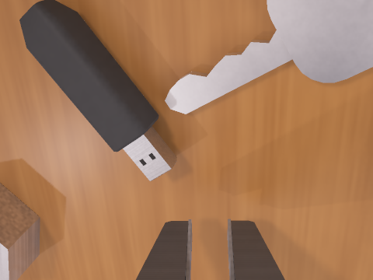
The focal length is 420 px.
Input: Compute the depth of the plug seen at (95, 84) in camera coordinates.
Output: Roughly 10.2 cm.
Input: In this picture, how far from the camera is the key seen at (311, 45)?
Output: The depth is 9.1 cm.
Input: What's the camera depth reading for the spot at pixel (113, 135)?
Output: Somewhere near 10.7 cm.
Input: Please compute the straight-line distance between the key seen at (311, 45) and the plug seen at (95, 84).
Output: Estimated: 5.1 cm.
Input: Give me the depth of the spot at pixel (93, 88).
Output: 10.3 cm.
